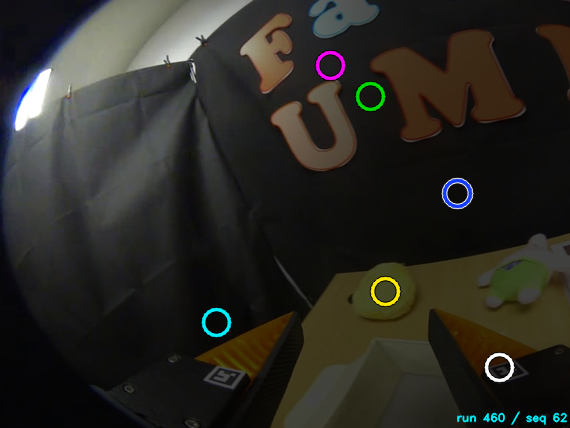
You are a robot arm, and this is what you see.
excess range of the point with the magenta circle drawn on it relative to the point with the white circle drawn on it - 57.9 centimetres
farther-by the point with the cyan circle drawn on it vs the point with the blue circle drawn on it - 24.4 centimetres
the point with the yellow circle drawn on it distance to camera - 47.8 centimetres
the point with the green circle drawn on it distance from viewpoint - 60.4 centimetres
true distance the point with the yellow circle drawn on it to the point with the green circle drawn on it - 59.1 centimetres
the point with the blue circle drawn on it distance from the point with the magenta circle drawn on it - 58.5 centimetres
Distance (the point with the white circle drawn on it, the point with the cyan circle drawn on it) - 92.2 centimetres
